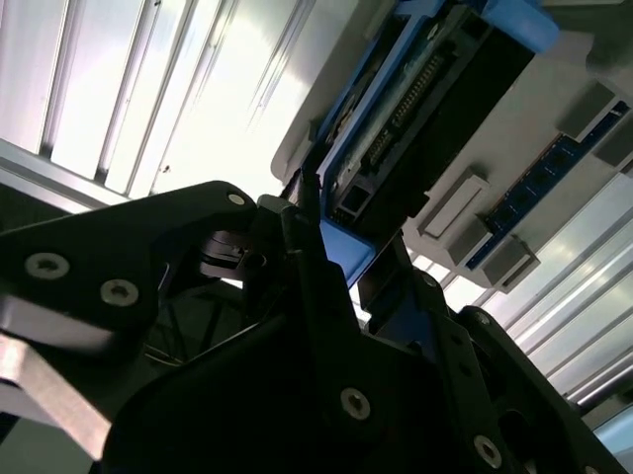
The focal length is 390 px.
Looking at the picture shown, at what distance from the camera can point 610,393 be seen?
38.6 centimetres

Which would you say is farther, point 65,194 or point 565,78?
point 65,194

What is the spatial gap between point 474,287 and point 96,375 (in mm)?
317

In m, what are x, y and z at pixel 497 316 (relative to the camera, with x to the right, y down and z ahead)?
(0.163, 0.073, 0.347)

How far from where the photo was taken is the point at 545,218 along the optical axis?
28.6 centimetres

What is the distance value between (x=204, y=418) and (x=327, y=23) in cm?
23.1

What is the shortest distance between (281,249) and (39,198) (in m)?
0.29

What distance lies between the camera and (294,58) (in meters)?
0.24

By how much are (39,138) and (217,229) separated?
249mm

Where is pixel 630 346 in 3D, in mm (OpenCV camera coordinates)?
(294, 105, 361)

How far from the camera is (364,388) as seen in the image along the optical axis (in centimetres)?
7.0

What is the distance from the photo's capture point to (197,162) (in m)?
0.28

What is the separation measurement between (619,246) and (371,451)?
336 millimetres

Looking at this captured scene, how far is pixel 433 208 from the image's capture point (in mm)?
282

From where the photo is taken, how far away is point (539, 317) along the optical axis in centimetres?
34.6

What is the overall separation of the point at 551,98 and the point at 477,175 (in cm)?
6.3

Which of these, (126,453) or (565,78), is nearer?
(126,453)

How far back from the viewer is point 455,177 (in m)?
0.27

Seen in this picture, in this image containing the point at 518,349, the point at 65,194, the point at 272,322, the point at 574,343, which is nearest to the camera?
the point at 272,322

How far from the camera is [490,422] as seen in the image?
3.00 inches

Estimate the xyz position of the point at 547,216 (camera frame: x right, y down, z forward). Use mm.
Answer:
(171, -13, 286)

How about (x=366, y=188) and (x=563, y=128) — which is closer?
(x=366, y=188)

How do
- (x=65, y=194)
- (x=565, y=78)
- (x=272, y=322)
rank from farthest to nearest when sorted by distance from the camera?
(x=65, y=194) > (x=565, y=78) > (x=272, y=322)
